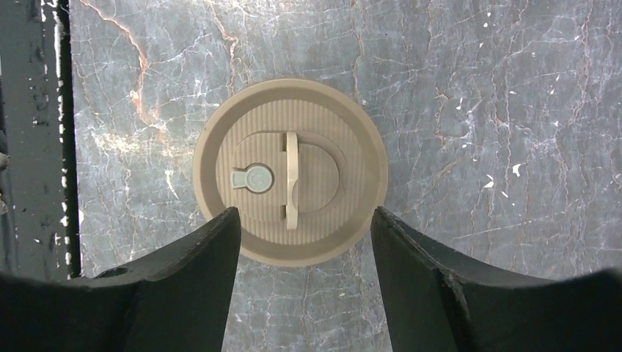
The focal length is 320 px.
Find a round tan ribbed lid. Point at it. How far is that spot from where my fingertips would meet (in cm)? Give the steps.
Where the fingertips would meet: at (306, 212), depth ≈ 15.0 cm
Round tan ribbed lid: at (290, 164), depth ≈ 16.9 cm
Forward = object depth - fingertip depth = 16.9 - 15.0 = 1.9 cm
Right of the fingertips ≈ -0.8 cm
Down from the fingertips ≈ -2.3 cm
Total distance = √(forward² + right² + down²) = √(1.9² + (-0.8)² + (-2.3)²) = 3.1 cm
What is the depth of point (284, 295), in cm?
28.3
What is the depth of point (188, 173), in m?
0.248
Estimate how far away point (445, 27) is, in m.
0.230
